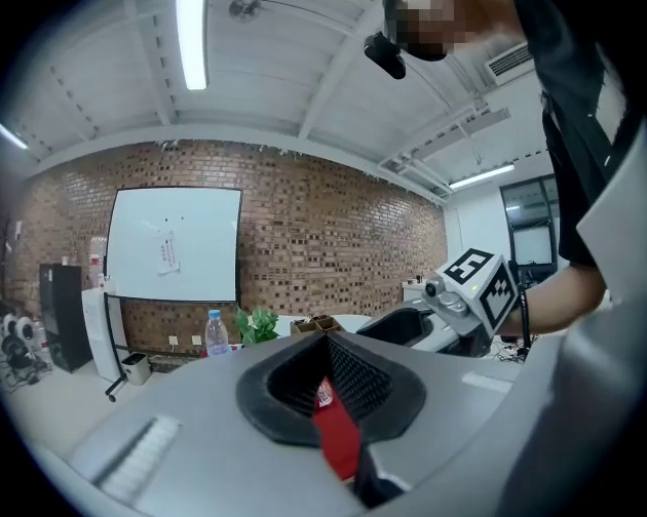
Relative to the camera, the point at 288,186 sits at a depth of 5.3 ft.
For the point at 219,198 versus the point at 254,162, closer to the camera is the point at 219,198.
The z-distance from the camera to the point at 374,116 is 4.9 ft.
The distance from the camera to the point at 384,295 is 6.9 ft.
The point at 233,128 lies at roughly 4.4 ft from the camera.
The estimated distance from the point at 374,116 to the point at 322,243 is 5.8 ft.
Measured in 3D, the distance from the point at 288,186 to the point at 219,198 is 2.5 ft.
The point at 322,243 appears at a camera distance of 5.7 ft.
